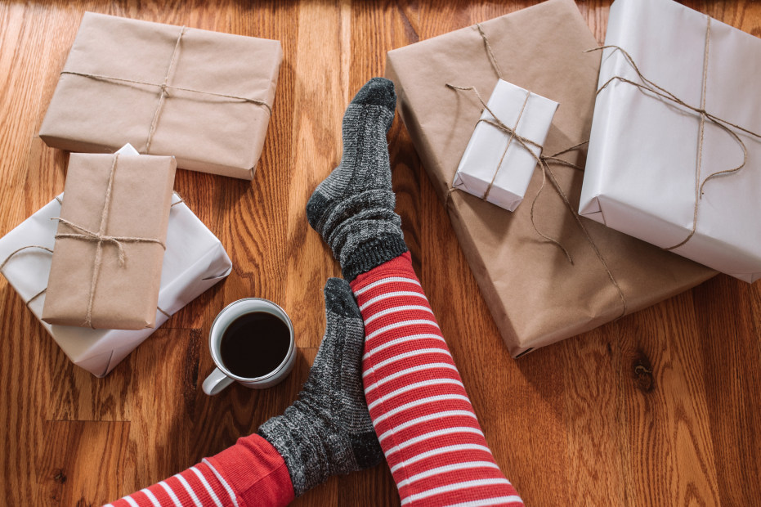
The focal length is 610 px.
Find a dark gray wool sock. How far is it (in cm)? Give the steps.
Location: (329, 404)
Edges: (313, 486), (347, 283)
Apparent span = √((347 - 313)² + (486 - 283)²) = 206 px
Physical span ≈ 23.9 cm
Distance = focal length · physical span / apparent span = 610 · 23.9 / 206 = 70.8 cm
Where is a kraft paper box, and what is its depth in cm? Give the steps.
Location: (165, 94)
Edges: (57, 86), (273, 100)
Apparent span = √((273 - 57)² + (100 - 86)²) = 216 px
Physical span ≈ 27.9 cm
Distance = focal length · physical span / apparent span = 610 · 27.9 / 216 = 78.8 cm
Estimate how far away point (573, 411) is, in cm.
75.8
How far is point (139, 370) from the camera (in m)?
0.75
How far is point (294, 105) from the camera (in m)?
0.84
